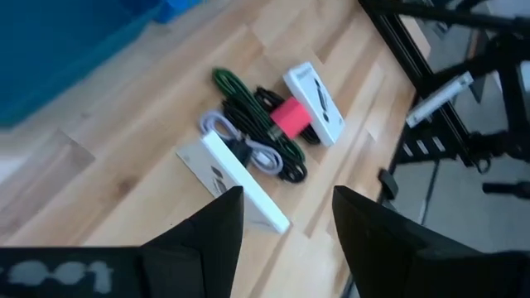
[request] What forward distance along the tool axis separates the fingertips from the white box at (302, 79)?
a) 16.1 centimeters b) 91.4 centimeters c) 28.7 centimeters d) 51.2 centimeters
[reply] c)
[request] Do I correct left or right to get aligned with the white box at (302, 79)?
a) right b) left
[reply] a)
